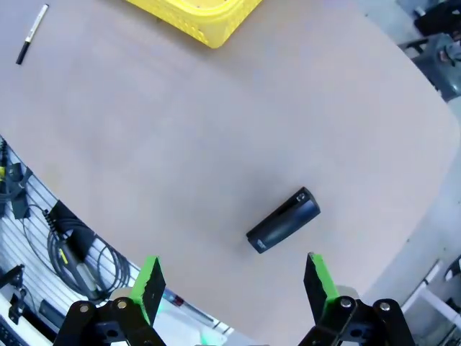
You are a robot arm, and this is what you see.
Which is at a greater distance from the camera, the yellow basket or the black stapler?
The black stapler
What is the maximum extent of the black stapler (centimetres)?
About 11.3 centimetres
I need the actual distance from the yellow basket at (194, 14) to the black stapler at (282, 220), not the on-screen one. Measure in centimetres.
About 27.8 centimetres
